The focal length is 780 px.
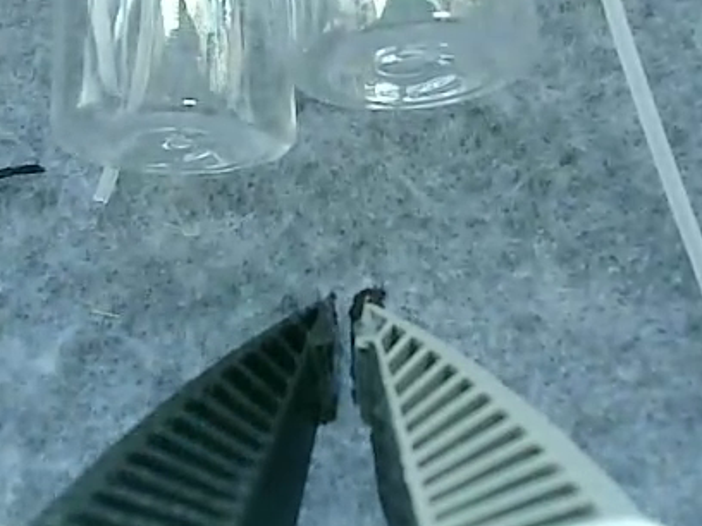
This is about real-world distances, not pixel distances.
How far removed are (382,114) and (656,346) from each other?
0.066 meters

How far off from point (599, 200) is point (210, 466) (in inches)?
3.30

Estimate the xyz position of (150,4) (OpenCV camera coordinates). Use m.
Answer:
(-0.033, -0.042, 0.124)

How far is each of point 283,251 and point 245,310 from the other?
1.4 cm

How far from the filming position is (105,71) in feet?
0.407

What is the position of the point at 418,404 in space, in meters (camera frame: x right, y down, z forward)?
(0.009, 0.019, 0.107)

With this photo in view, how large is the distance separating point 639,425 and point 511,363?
0.023 m

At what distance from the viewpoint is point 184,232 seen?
0.518 ft

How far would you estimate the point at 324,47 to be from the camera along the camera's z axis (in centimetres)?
12.6

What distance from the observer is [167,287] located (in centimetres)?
15.8

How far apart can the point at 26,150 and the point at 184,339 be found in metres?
0.056

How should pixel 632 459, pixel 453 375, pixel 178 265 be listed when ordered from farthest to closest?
pixel 178 265 > pixel 632 459 > pixel 453 375

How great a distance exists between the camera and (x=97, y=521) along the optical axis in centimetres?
8.8

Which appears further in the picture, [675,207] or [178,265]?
[178,265]

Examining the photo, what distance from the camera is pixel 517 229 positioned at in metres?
0.143

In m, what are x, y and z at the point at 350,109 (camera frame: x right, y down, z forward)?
(0.000, -0.031, 0.152)

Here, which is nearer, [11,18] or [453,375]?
[453,375]

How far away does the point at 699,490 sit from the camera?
0.133 metres

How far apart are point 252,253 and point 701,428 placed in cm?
8.7

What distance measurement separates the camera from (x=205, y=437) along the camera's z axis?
101 millimetres

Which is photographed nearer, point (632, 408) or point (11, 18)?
point (632, 408)

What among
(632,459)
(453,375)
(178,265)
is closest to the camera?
(453,375)

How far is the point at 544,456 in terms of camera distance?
9.4 cm
